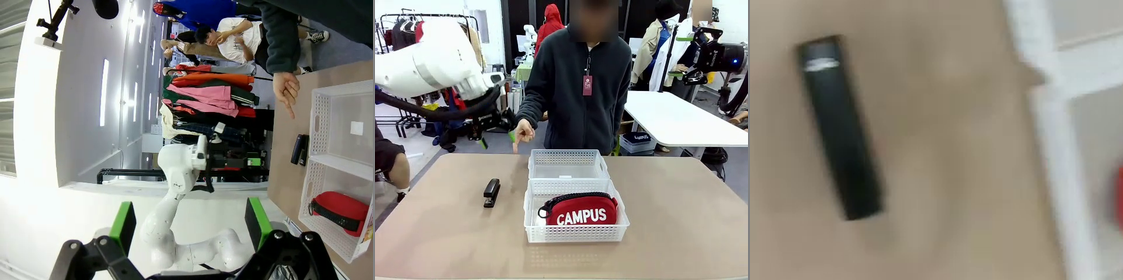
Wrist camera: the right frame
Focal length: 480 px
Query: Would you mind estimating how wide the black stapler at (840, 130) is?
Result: 3.0cm.
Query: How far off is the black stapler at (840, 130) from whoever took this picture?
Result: 27.9cm.
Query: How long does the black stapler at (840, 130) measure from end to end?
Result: 11.4cm.
